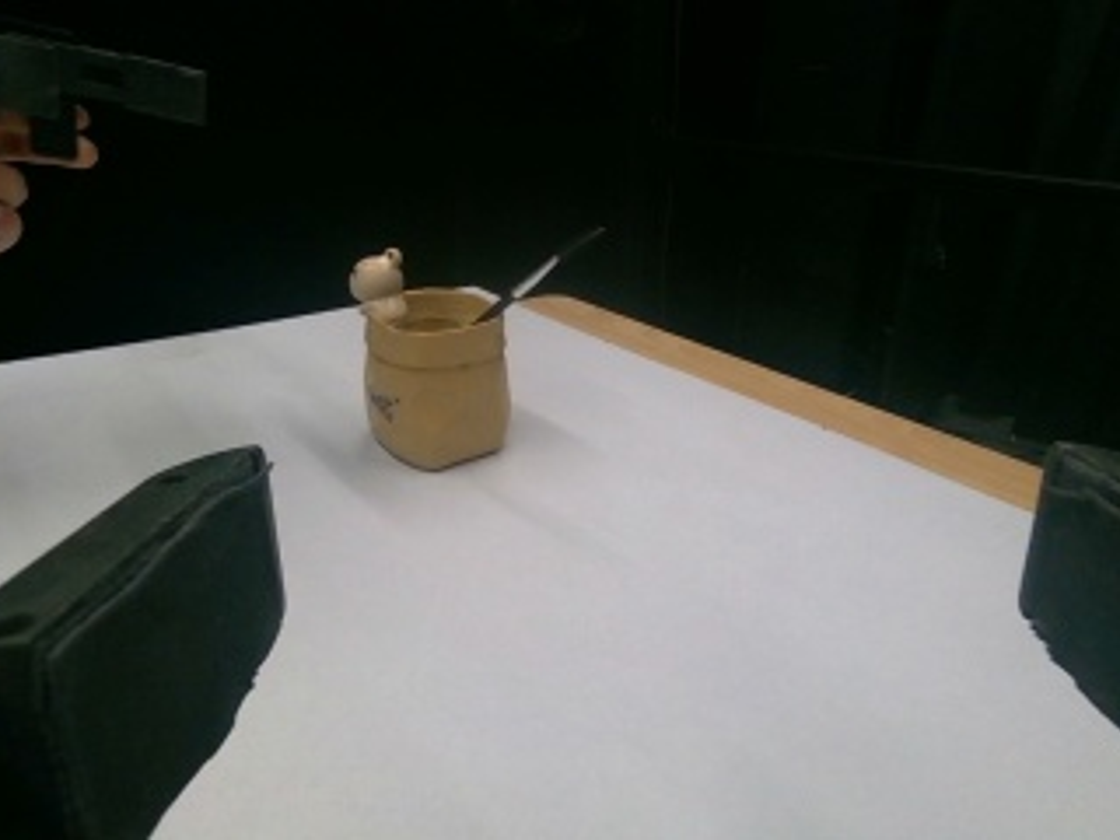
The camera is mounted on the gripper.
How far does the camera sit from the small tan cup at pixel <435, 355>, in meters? 0.374 m
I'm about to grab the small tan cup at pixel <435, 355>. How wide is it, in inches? 2.9 in
